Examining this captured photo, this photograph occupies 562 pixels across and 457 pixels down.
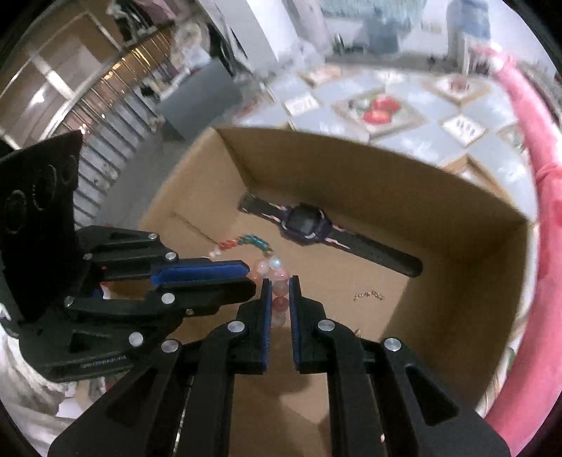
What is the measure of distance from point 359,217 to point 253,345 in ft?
0.568

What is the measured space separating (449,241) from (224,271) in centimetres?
17.7

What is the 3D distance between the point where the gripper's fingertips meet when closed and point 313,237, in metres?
0.104

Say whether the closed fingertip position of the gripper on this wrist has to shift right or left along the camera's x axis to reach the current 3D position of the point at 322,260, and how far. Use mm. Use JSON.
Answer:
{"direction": "right", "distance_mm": 44}

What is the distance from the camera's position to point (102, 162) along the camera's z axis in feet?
5.576

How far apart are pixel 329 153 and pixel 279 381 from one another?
21.6cm

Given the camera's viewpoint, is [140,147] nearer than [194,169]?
No

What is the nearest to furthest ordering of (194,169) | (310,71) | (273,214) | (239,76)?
(194,169)
(273,214)
(310,71)
(239,76)

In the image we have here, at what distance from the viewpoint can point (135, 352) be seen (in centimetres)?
6.5

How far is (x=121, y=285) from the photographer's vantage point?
6.90 inches

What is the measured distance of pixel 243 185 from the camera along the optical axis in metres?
0.281

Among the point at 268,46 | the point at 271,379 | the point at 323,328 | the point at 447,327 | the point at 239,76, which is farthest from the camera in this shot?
the point at 239,76

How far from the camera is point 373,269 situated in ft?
0.643

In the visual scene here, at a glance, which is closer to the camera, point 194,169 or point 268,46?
point 194,169

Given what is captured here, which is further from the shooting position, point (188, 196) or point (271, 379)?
point (188, 196)

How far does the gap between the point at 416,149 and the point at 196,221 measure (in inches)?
11.76

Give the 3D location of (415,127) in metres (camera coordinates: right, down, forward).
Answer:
(0.203, -0.156, 0.246)

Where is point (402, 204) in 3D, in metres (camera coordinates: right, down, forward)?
(0.096, -0.022, 0.149)

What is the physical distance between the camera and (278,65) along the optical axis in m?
1.281

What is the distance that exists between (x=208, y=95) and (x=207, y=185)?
141.2 cm

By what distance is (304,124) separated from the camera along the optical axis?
1.073 feet

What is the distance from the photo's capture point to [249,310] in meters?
0.092

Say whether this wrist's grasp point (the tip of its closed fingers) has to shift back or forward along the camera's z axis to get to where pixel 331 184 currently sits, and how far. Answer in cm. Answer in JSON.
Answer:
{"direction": "forward", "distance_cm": 5.8}

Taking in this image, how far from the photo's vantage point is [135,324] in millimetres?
76

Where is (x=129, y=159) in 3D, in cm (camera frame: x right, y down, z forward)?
(-170.2, -83.4, 193.9)

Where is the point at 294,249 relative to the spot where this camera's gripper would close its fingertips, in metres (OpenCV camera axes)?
(0.016, -0.019, 0.109)

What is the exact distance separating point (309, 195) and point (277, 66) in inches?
64.07
